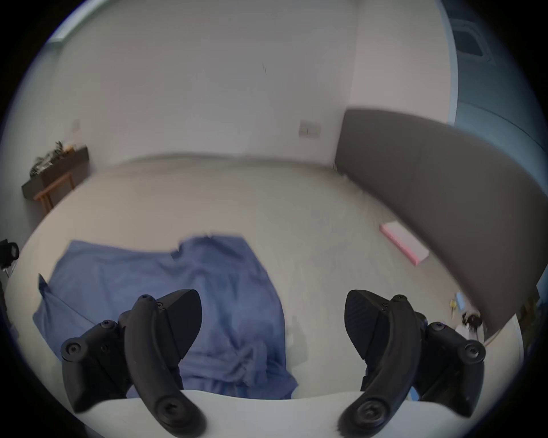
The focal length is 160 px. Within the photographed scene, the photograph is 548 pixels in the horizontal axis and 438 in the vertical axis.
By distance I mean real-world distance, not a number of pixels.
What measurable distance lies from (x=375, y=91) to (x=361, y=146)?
41.8cm

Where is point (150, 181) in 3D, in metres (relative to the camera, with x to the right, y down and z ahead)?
(-0.628, -0.192, 0.654)

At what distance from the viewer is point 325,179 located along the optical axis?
0.917 meters

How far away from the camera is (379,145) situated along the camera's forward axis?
728 millimetres

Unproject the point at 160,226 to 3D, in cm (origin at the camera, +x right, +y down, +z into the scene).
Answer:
(-34.2, 2.3, 41.3)

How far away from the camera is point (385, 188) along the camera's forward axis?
72.5 cm

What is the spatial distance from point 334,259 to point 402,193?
0.554 m

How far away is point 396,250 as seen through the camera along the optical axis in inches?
17.90

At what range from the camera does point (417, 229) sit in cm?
53.6

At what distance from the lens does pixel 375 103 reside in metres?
0.730

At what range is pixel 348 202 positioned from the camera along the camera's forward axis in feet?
2.311

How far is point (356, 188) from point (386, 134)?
0.369m

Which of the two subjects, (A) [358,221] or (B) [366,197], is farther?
(B) [366,197]

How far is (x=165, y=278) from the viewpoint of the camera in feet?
0.928

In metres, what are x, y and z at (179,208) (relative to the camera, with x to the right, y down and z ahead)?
(-0.328, -0.036, 0.499)

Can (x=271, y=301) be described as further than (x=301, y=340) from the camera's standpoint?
Yes

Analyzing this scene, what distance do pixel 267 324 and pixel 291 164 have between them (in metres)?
1.016

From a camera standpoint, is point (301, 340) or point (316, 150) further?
point (316, 150)

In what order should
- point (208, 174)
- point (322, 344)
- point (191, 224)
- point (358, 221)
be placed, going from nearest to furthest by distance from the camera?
point (322, 344) → point (191, 224) → point (358, 221) → point (208, 174)

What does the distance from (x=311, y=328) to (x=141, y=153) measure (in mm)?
1477

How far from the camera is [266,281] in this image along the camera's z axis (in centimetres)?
32.0

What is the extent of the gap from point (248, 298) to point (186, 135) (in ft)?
3.789

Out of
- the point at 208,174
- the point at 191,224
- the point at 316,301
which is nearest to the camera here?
the point at 316,301
